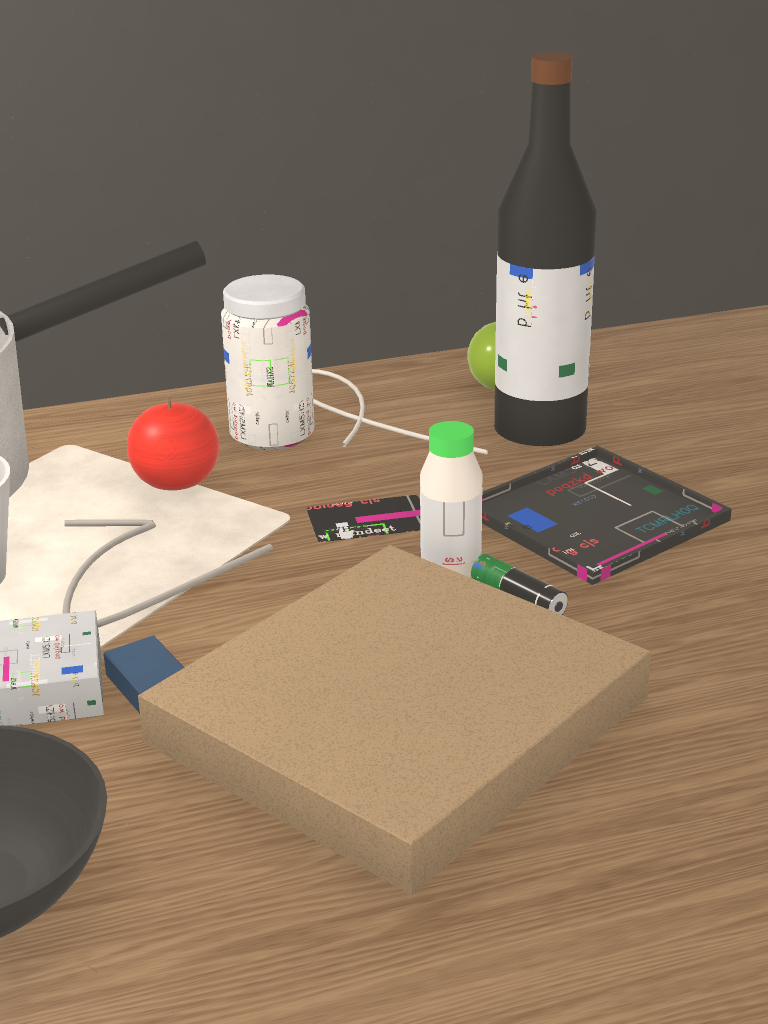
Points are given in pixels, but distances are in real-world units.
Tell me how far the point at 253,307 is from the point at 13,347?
184mm

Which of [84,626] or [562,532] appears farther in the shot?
[562,532]

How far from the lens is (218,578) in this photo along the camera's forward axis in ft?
3.572

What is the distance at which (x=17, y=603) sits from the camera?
1.061 m

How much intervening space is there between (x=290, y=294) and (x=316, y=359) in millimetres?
521

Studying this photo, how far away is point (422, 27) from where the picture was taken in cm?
160.2

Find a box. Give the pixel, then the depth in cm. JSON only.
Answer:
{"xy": [396, 711], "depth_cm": 88.7}

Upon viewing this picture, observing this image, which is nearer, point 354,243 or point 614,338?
point 614,338

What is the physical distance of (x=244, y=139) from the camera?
1.598 meters

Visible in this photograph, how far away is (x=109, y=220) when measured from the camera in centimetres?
159.3

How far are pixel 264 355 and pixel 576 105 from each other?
2.119 feet

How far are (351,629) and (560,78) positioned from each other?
17.95 inches

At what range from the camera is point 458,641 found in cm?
95.0

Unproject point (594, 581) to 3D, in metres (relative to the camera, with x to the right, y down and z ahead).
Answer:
(0.144, 0.048, 1.072)

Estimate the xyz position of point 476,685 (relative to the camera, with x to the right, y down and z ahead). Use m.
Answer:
(0.054, 0.101, 0.908)

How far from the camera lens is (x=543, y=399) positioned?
4.077ft

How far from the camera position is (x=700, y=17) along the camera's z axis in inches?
66.55
